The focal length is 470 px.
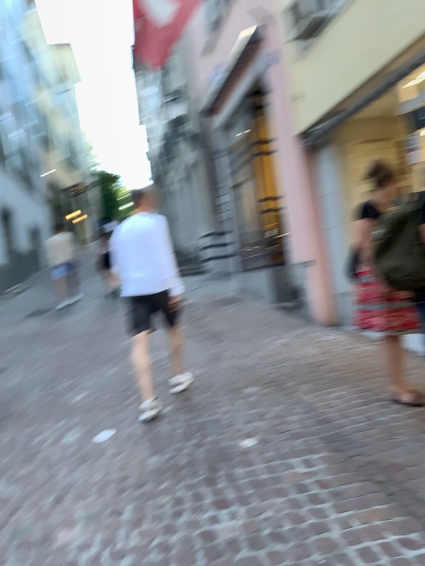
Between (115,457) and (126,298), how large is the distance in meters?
1.20

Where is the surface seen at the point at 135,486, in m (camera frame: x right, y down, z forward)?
(-0.43, 1.17, 2.62)

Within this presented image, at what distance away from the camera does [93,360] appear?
15.6 feet

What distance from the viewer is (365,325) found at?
336 centimetres

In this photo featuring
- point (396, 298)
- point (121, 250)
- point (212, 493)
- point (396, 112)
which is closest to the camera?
point (212, 493)

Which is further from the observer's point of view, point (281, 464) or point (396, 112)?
point (396, 112)

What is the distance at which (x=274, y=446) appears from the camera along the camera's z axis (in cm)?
294

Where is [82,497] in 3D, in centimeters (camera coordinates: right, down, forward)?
(-70, 120, 256)

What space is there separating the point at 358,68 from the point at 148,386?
3307 millimetres

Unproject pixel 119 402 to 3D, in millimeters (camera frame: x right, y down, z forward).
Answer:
(-757, 1035, 3887)

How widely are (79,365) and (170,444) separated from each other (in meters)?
1.92

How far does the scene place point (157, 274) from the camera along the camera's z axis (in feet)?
12.2

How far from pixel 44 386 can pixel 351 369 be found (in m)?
2.76

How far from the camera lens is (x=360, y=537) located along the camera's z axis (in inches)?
80.8

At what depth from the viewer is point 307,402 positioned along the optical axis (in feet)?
11.8

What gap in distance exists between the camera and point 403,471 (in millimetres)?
2553

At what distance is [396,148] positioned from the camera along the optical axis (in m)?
4.15

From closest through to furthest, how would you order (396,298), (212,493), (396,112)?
(212,493) < (396,298) < (396,112)

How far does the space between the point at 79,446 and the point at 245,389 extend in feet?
4.73

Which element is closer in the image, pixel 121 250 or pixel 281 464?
pixel 281 464

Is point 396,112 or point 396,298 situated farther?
point 396,112

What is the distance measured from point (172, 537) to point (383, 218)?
2.03 metres

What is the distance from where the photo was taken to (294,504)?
7.64 ft
